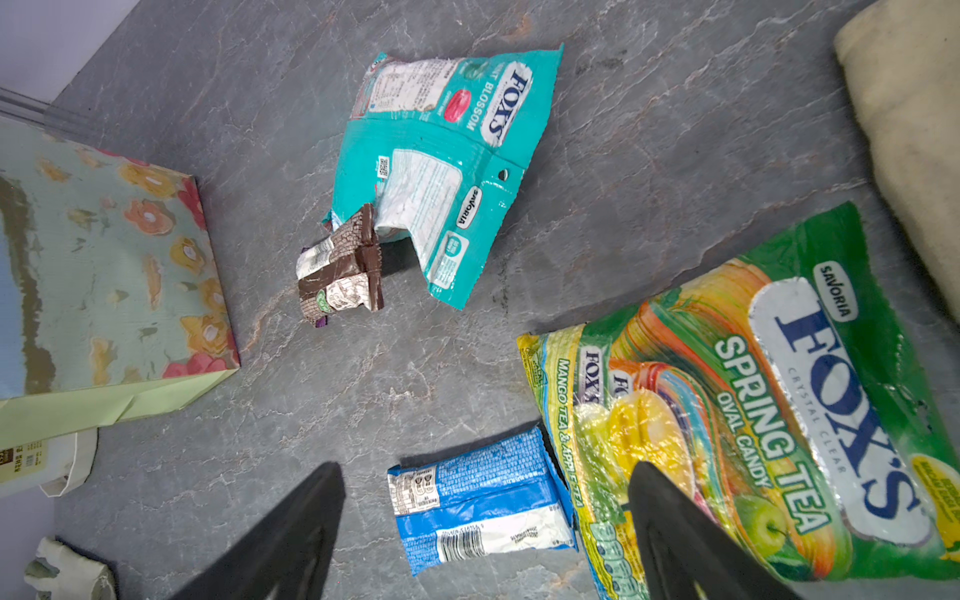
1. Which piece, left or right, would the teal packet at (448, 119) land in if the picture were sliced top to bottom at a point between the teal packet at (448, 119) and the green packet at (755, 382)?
left
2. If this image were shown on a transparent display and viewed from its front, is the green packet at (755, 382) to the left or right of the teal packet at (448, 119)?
right
